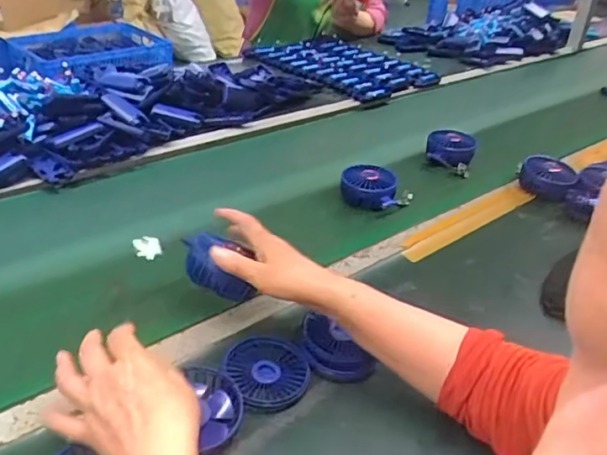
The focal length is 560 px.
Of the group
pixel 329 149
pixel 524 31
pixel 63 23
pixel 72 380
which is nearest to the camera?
pixel 72 380

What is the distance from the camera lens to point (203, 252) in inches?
22.99

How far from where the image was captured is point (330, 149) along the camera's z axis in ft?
3.789

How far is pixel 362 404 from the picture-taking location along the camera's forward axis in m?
0.557

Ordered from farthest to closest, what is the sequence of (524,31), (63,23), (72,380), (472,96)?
(63,23) > (524,31) > (472,96) > (72,380)

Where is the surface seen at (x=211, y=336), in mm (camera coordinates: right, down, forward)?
(-101, 120, 616)

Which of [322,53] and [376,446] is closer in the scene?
[376,446]

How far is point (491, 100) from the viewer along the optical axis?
132.2cm

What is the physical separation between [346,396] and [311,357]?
0.055 m

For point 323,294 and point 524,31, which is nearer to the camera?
point 323,294

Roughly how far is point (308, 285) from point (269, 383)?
4.38 inches

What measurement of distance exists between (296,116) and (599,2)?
1.479m

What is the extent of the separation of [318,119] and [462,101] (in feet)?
1.251

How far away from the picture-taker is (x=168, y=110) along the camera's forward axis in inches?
39.56

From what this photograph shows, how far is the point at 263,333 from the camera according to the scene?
0.612m

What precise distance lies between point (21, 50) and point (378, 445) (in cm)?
215.1

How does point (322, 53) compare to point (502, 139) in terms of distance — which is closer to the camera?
point (502, 139)

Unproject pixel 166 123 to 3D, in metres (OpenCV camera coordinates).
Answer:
(-0.243, -0.184, 0.991)

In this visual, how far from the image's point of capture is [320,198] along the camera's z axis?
88.1cm

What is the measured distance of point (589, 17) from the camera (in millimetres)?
1972

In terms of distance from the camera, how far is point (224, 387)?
1.755ft

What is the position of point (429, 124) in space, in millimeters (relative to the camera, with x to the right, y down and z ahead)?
(284, -233, 1264)

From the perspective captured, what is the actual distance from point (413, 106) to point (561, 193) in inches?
19.66
